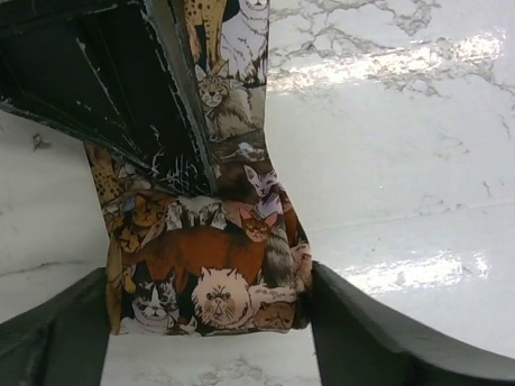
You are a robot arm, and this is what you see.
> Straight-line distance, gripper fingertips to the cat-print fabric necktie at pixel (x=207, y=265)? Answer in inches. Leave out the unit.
0.5
